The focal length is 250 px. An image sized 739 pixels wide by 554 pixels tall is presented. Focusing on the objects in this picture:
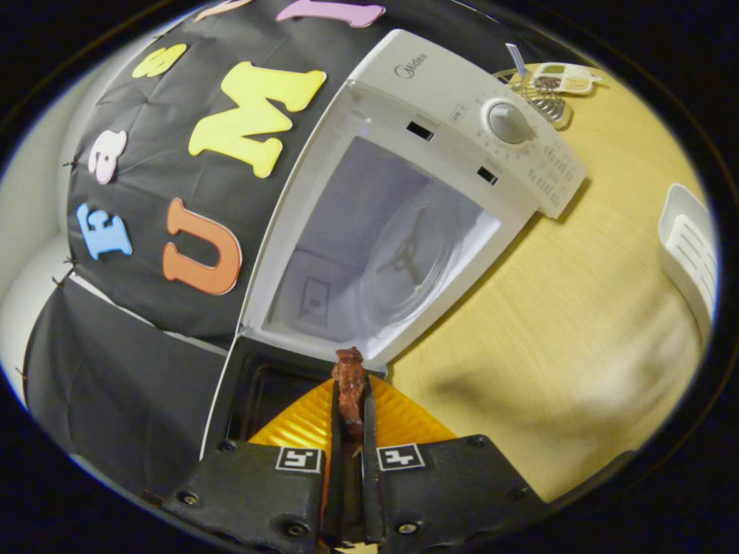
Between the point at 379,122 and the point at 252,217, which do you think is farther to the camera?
the point at 252,217

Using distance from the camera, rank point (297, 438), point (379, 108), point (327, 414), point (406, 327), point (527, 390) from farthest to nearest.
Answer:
point (406, 327) → point (527, 390) → point (379, 108) → point (327, 414) → point (297, 438)

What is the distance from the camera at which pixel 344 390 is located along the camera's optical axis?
11.4 cm

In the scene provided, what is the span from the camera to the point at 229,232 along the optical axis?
2.008ft

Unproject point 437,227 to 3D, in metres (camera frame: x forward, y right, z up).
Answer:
(0.353, 0.103, 0.084)

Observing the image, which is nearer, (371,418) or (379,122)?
(371,418)

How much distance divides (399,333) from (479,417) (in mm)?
187

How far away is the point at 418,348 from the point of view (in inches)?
14.83

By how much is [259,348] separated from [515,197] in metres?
0.34

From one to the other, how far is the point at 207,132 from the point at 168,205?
27.9cm

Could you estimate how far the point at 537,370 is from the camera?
0.597ft

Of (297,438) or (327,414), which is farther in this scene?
(327,414)

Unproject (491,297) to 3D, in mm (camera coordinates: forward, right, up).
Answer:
(280, 153, -28)

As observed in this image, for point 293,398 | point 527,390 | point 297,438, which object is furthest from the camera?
point 293,398

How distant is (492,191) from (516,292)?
0.418 ft

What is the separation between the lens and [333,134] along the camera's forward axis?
154 mm

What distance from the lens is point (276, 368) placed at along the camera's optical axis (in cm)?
24.3

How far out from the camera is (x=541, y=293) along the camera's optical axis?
0.21 meters

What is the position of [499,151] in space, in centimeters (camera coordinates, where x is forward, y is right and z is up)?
(15.9, 11.2, 11.8)

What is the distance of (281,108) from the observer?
443mm

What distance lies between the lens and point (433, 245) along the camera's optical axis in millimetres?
351

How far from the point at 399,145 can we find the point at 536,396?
0.938 ft

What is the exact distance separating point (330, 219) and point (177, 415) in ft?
2.92
